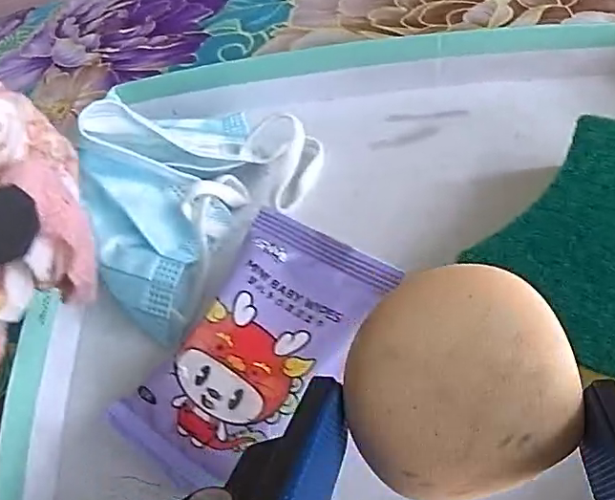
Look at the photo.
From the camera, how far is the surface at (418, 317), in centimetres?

11.4

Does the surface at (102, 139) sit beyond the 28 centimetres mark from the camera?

nope

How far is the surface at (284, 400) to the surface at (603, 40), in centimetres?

20.8

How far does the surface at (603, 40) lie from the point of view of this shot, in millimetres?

233

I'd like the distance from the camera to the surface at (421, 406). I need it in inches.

4.2

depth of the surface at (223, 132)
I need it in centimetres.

26.0

